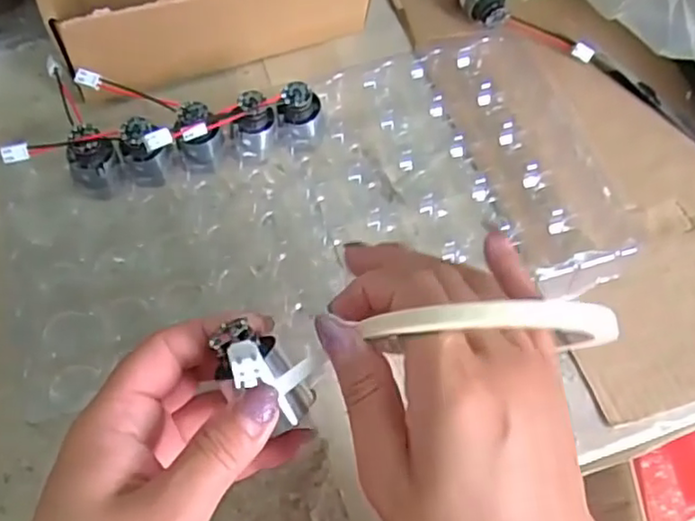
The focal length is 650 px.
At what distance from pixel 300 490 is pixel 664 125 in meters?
0.336

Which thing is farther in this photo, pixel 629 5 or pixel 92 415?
pixel 629 5

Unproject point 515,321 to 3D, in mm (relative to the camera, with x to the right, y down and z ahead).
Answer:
(53, 19, 211)

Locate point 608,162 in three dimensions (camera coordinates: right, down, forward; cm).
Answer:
(16.8, -6.4, 43.1)

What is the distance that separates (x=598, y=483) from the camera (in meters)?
0.790

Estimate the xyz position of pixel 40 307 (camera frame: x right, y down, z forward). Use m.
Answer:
(-0.168, 0.026, 0.345)

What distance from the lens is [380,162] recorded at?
41.9 centimetres

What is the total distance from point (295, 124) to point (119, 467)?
247 millimetres

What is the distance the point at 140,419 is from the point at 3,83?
314 mm

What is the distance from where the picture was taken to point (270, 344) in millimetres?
247

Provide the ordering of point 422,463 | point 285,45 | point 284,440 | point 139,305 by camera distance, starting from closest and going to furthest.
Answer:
point 422,463
point 284,440
point 139,305
point 285,45

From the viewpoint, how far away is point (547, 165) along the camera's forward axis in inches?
16.34

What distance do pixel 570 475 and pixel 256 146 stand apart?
0.858 ft

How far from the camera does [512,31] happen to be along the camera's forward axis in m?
0.465

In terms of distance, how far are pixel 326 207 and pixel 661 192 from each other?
212 millimetres

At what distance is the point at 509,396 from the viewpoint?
215 millimetres

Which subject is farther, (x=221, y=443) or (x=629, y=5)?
(x=629, y=5)

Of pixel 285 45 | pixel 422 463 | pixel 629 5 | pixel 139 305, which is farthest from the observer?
pixel 285 45

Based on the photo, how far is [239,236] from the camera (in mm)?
381

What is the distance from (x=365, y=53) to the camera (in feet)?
1.529

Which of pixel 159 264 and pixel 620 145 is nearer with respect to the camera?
pixel 159 264

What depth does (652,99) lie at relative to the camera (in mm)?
452
